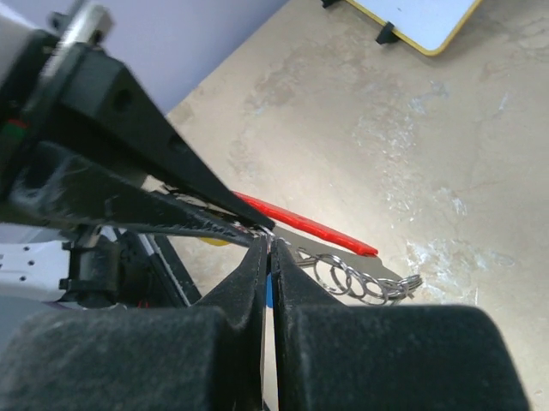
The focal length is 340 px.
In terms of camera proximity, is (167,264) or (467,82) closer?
(467,82)

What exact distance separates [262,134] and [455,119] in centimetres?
28.8

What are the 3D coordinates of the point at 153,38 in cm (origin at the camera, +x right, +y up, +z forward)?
(-21.6, 29.3, 57.0)

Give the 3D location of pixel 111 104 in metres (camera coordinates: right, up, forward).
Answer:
(-0.054, 0.034, 0.108)

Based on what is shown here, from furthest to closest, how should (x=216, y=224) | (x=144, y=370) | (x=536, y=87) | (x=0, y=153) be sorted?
(x=536, y=87) > (x=216, y=224) > (x=0, y=153) > (x=144, y=370)

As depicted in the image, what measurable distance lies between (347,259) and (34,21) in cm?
54.5

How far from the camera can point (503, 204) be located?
40.1cm

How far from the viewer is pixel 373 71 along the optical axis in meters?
0.525

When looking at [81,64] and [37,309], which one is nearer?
[81,64]

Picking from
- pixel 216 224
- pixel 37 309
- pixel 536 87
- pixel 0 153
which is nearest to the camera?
pixel 0 153

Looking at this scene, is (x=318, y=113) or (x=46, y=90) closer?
(x=46, y=90)

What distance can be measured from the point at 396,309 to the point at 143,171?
141 mm

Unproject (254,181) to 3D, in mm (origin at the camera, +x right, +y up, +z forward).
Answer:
(-41, 46, 538)

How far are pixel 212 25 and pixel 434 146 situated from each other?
44.7 cm

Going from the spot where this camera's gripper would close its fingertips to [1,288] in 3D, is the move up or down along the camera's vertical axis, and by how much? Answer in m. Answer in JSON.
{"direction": "down", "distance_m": 0.069}

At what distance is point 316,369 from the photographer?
3.2 cm

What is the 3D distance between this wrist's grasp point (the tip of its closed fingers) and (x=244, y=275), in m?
0.052

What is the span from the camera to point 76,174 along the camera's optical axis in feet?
0.346

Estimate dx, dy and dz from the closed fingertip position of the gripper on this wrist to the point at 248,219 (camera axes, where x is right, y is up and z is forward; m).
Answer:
(-0.016, 0.011, 0.030)

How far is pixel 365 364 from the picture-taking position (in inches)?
1.23

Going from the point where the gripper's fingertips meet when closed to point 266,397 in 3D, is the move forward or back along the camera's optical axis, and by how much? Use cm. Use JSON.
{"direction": "back", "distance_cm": 6.6}

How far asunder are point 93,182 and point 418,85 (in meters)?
0.494

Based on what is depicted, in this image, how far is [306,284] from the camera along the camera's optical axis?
9.2 centimetres

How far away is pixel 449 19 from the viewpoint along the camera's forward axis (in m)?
0.450

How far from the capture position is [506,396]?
0.030 meters

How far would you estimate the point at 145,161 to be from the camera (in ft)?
0.447

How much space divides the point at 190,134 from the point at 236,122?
9.6 centimetres
